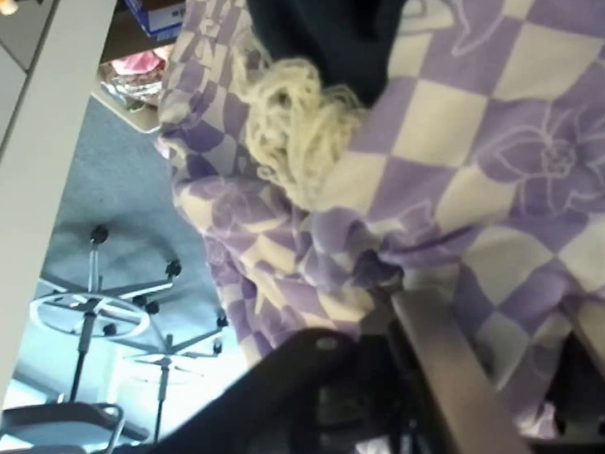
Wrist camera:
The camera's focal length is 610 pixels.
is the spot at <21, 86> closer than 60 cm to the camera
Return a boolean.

false

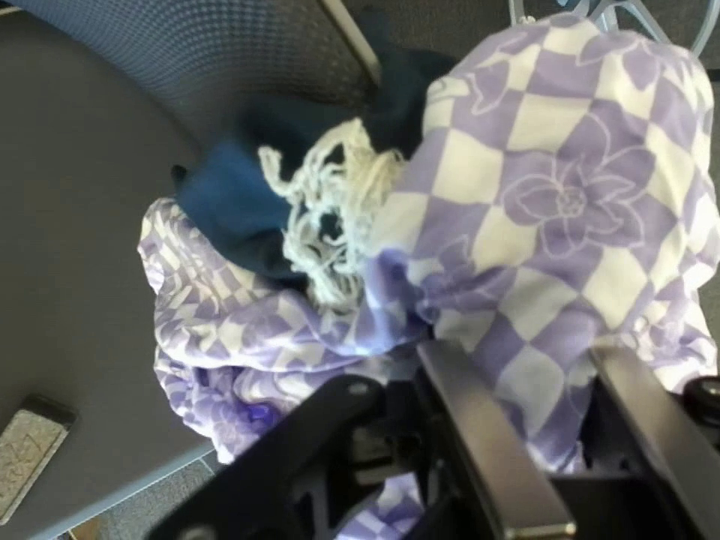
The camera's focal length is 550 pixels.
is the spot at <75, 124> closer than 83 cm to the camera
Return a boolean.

true

